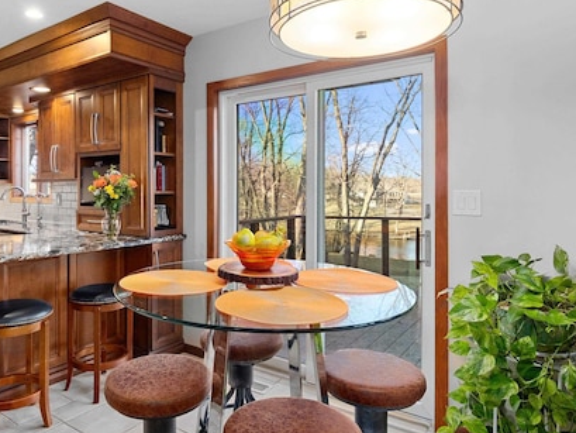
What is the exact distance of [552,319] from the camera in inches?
68.0

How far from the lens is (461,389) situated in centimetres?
196

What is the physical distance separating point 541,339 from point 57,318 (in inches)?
110

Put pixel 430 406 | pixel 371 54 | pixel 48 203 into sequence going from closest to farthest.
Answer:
pixel 371 54 < pixel 430 406 < pixel 48 203

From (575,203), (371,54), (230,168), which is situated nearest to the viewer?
(371,54)

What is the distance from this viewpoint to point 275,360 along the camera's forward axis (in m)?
3.29

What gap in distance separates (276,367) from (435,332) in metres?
1.23

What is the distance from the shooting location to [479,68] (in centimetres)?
240

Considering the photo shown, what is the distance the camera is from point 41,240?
307 cm

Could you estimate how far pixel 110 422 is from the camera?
96.4 inches

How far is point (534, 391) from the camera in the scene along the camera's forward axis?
1.84 meters

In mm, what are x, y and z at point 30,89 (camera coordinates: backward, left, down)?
(-3756, 2358, -1160)

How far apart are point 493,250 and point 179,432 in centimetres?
194

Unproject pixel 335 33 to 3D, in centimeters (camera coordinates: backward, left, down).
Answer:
(-165, -17, -68)

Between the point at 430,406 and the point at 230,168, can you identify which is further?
the point at 230,168

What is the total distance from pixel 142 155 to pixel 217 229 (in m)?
0.82

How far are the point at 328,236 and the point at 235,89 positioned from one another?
133cm

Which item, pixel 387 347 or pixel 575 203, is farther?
pixel 387 347

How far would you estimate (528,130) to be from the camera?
7.56 feet

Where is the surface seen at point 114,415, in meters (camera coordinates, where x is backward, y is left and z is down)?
(-2.53, 1.03, 1.17)

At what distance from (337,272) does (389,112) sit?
1284 mm

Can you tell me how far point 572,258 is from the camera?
224cm

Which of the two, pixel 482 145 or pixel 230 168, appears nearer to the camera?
pixel 482 145
